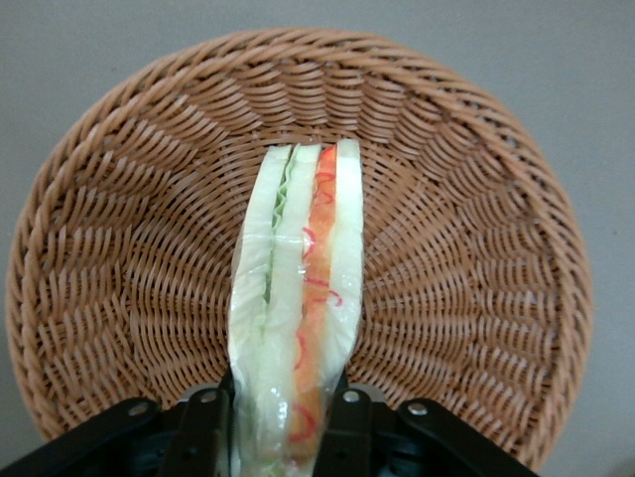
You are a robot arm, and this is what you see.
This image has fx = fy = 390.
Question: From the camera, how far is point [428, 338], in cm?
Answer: 23.8 cm

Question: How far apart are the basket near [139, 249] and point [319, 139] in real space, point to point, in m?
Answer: 0.126 m

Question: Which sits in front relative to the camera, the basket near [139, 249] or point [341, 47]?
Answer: Point [341, 47]

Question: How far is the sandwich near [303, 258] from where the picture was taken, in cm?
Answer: 14.7 cm

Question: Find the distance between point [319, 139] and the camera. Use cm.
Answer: 22.1 cm

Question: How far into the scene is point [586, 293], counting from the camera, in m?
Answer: 0.186 m

